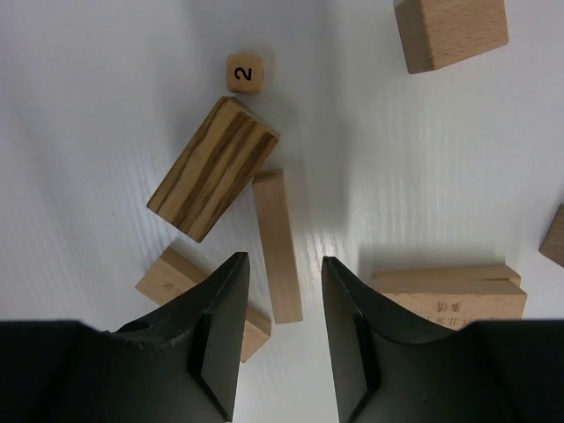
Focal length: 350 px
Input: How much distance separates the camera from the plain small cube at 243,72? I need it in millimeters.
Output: Approximately 147 mm.
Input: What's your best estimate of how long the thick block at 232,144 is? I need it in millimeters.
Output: close to 59 mm
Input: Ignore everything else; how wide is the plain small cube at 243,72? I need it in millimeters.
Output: It measures about 15 mm.
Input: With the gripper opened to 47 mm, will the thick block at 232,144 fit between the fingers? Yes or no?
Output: Yes
